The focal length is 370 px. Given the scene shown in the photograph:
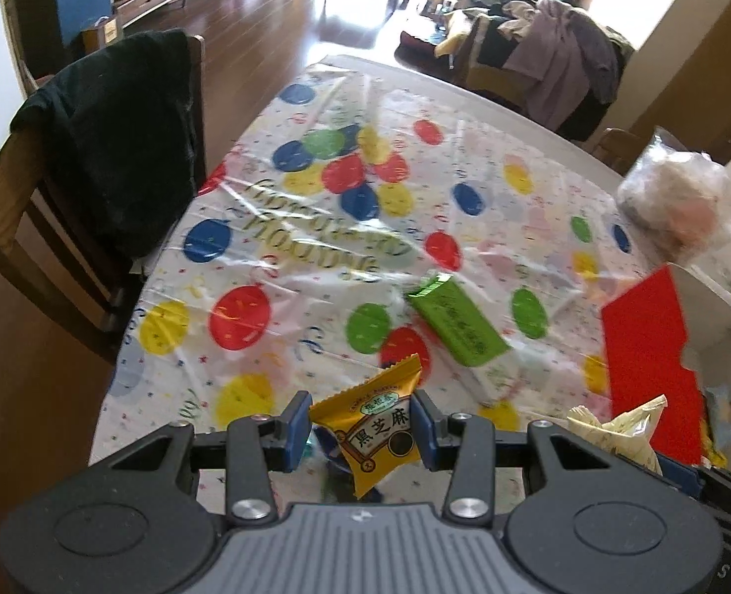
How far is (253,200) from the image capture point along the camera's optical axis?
31.5cm

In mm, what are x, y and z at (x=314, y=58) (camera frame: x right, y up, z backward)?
(-304, 1469, -1922)

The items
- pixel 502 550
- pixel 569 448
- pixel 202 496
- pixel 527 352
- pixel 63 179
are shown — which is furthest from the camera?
pixel 63 179

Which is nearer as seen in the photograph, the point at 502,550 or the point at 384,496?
the point at 502,550

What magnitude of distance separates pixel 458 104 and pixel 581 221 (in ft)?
0.81

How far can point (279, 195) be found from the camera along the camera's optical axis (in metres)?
0.32

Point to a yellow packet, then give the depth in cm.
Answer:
[377, 425], 14.5 cm

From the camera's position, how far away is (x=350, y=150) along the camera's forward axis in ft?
1.21

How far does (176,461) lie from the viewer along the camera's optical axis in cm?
7.1

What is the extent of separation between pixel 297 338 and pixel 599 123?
7.085 ft

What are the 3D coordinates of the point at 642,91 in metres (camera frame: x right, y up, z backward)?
(1.615, 1.221, -1.454)

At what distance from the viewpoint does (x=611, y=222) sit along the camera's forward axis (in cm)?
47.2

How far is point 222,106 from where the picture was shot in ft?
5.02

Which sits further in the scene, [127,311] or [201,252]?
[127,311]

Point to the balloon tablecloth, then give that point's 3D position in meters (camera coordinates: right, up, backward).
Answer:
(315, 219), at (-0.043, 0.068, -0.319)

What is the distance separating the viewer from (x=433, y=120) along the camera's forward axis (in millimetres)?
451

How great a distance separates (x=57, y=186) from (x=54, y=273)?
0.18 meters

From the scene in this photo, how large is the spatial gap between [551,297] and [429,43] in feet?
7.90

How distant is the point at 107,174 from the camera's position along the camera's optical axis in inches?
15.61
